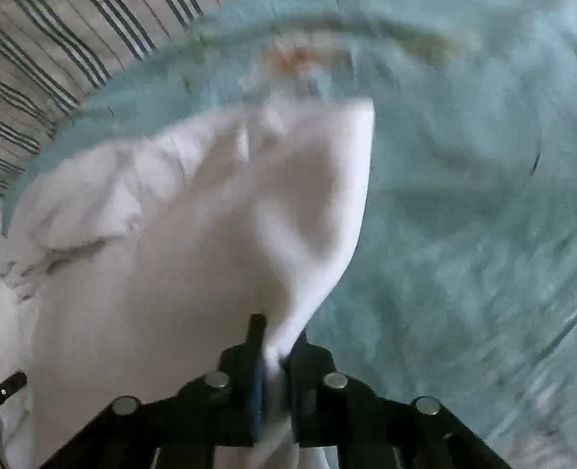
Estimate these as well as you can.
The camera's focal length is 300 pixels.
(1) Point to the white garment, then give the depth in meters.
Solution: (204, 227), 0.18 m
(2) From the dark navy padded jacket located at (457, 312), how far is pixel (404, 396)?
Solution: I don't see any dark navy padded jacket in this image.
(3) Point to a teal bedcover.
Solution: (496, 217)
